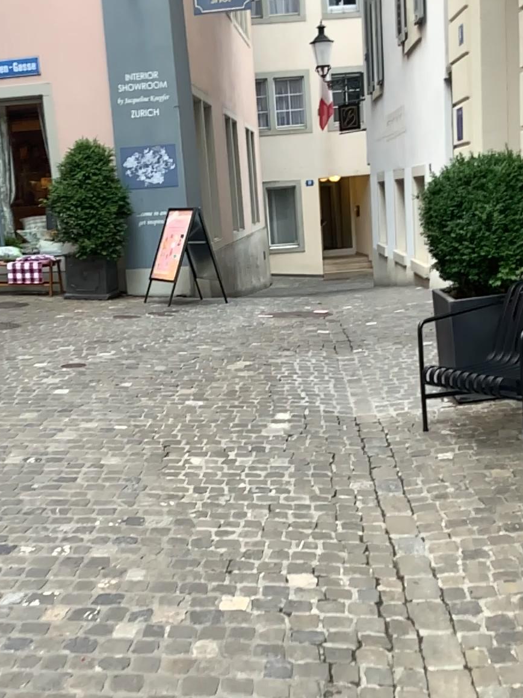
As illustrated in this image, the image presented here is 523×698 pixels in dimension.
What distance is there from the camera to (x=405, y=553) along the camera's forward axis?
3624 mm

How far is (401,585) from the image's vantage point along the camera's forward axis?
3378 millimetres

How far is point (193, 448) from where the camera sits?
4924mm

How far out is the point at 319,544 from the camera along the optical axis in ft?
12.3

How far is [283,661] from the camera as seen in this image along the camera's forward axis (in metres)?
2.88

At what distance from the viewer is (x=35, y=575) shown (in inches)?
137

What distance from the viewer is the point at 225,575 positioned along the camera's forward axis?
11.4ft

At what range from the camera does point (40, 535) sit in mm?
3839

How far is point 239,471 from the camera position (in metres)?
4.57
